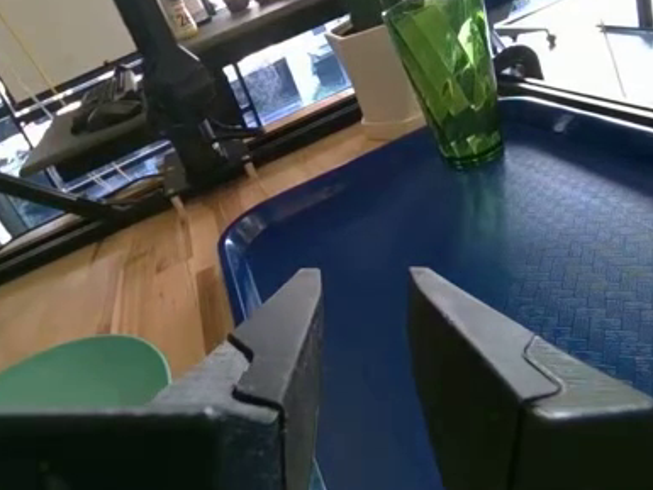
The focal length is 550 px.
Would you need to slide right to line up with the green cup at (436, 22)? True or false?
True.

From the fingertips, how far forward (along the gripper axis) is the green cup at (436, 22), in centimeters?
40.7 centimeters.

